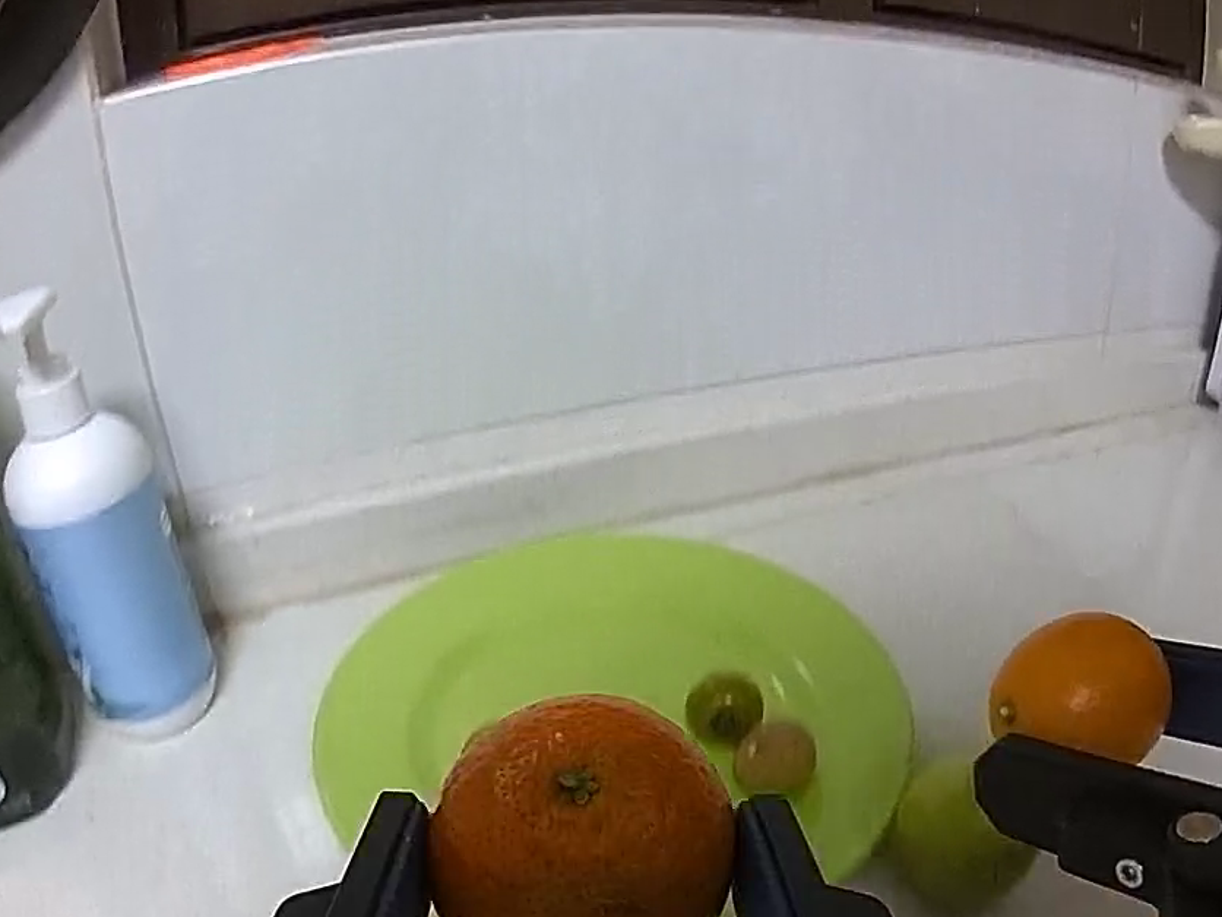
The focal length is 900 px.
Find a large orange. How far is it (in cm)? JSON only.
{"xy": [581, 848], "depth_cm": 9.9}
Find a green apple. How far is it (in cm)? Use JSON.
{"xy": [958, 838], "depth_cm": 24.4}
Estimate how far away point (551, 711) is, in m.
0.115
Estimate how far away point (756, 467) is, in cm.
47.5
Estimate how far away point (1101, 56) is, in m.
0.480
